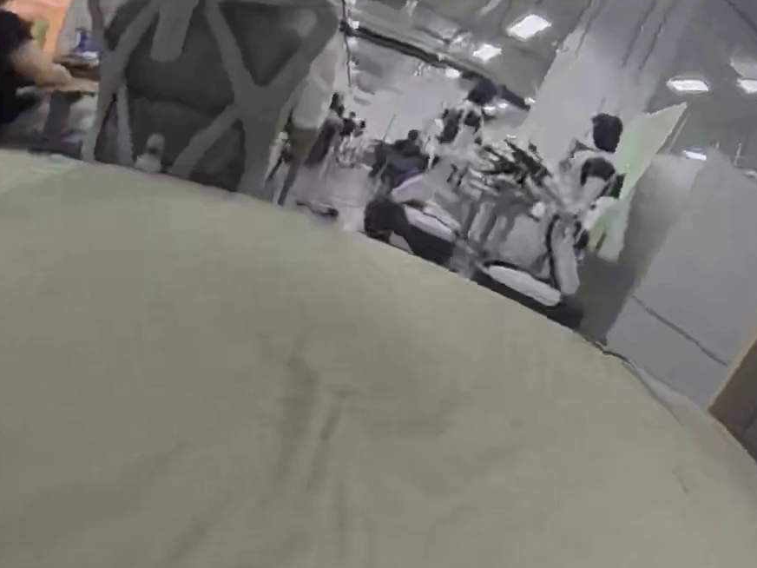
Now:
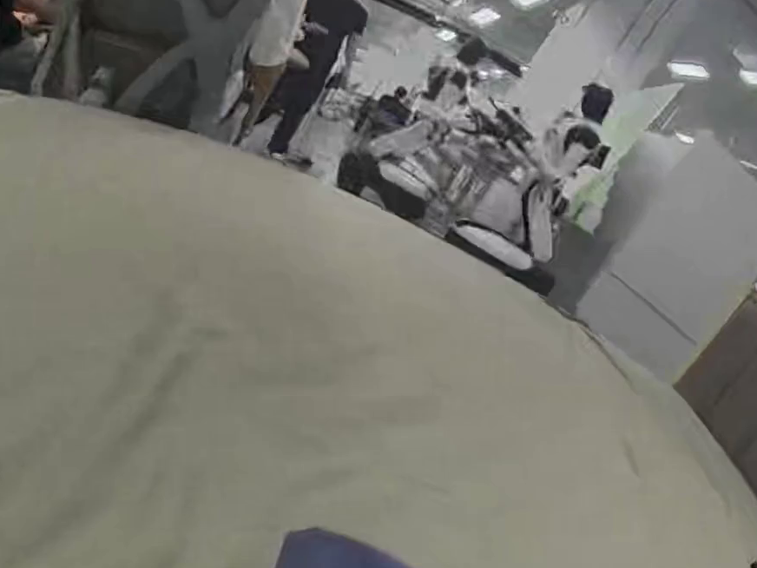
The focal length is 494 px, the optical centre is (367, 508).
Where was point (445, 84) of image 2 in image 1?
[460, 126]
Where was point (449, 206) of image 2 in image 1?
[474, 246]
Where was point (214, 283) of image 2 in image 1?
[324, 347]
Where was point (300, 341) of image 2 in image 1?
[408, 399]
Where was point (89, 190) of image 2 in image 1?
[184, 258]
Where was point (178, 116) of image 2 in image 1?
[228, 179]
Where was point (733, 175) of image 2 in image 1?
[743, 189]
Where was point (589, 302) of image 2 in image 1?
[619, 331]
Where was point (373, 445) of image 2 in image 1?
[486, 487]
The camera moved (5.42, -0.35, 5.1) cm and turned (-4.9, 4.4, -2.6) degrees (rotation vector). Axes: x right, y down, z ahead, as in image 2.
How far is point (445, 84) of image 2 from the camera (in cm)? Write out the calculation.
Same point in image 1: (460, 126)
Lens distortion: too large to triangulate
Estimated depth ≈ 248.5 cm
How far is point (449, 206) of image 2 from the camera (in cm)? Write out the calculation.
Same point in image 1: (474, 246)
Lens distortion: too large to triangulate
Estimated depth ≈ 326.9 cm
